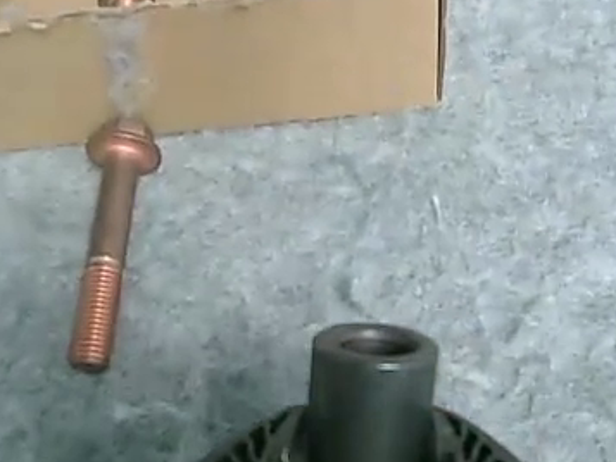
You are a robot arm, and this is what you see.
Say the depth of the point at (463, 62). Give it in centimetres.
That's 25.6 cm.

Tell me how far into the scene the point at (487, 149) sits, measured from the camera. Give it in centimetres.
About 23.4 cm.

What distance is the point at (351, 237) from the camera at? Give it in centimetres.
The camera is 22.1 cm from the point at (351, 237).

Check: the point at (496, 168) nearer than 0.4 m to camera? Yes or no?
yes

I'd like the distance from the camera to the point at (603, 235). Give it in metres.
The camera is 0.210 m from the point at (603, 235).

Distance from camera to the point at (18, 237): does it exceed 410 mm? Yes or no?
no

